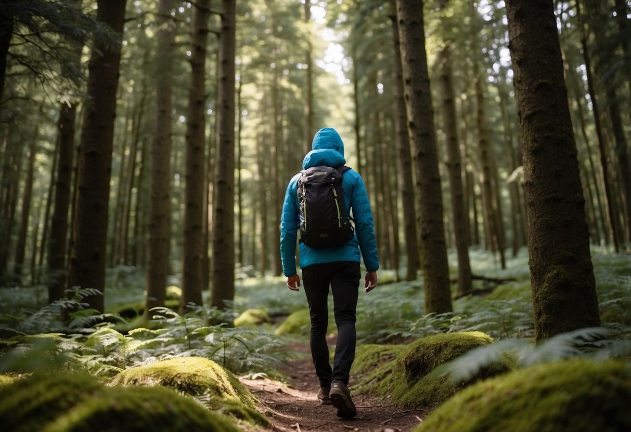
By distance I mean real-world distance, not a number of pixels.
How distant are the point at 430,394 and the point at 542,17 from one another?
3398 mm

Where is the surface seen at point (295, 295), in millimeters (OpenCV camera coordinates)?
(-797, 3136, 16188)

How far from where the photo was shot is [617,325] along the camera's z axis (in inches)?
131

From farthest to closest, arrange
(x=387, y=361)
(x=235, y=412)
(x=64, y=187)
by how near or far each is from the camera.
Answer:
(x=64, y=187)
(x=387, y=361)
(x=235, y=412)

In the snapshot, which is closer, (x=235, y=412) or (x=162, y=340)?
(x=235, y=412)

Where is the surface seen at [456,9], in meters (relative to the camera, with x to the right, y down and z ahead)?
(3.74, -5.49, 10.92)

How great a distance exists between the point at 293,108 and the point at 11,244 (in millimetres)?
16031

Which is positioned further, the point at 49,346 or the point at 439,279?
the point at 439,279

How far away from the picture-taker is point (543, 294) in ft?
10.9

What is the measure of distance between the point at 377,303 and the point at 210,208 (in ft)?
50.9

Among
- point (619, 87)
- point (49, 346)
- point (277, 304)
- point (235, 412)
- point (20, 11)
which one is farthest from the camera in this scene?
point (277, 304)

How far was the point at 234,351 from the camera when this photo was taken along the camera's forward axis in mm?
5395

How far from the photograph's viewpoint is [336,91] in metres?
28.1

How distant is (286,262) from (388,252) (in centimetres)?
1812

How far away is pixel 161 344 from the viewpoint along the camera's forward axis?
5109 mm

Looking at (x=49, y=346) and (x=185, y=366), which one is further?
(x=185, y=366)

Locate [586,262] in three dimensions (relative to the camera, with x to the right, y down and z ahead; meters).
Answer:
(2.16, 0.37, 3.29)

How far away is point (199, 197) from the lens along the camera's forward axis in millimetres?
8750

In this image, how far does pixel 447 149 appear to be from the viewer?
10.9 metres

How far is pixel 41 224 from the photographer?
43125mm

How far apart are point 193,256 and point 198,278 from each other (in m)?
0.49

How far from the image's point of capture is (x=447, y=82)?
11.1m

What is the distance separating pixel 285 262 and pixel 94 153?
369 cm
